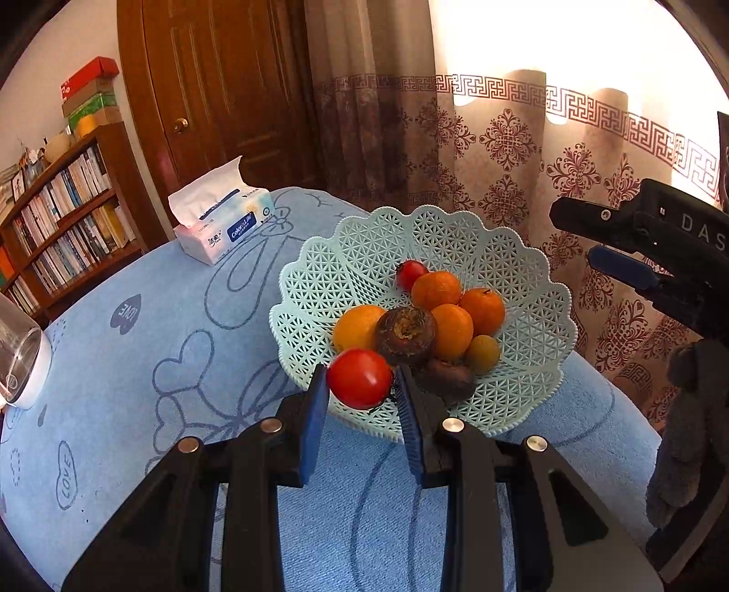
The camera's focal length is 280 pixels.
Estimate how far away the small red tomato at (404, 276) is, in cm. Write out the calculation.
Physical size ≈ 2.8 cm
Endpoints: (397, 285), (419, 262)
Apparent size = √((419 - 397)² + (285 - 262)²) = 32 px
Depth = focal length · physical size / apparent size = 280 · 2.8 / 32 = 24.5 cm
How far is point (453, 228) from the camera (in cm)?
25.5
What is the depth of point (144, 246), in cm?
88.2
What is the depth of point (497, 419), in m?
0.12
